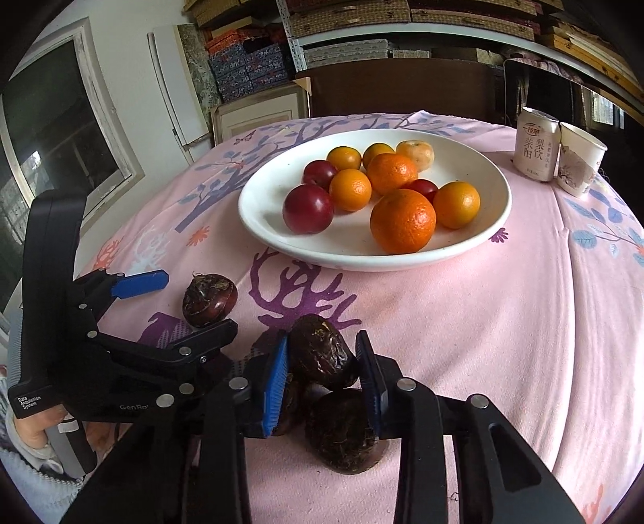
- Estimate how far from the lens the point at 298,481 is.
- 3.6 inches
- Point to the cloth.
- 503,343
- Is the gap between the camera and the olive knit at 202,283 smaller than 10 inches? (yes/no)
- I can't answer that: there isn't an olive knit in the photo.
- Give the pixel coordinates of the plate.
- 475,242
